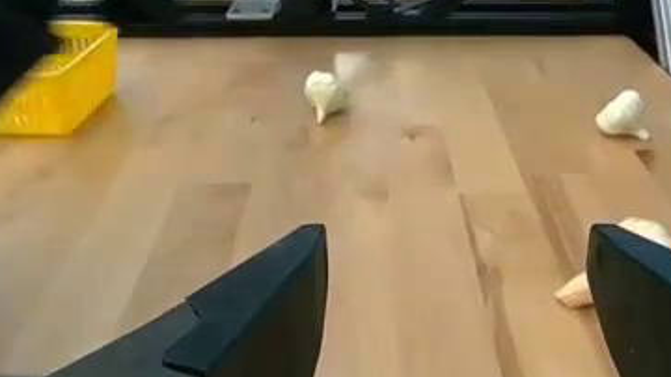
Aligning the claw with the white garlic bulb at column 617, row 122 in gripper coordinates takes 0.154 m right and 0.079 m down.
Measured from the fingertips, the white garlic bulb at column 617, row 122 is 0.396 m away.
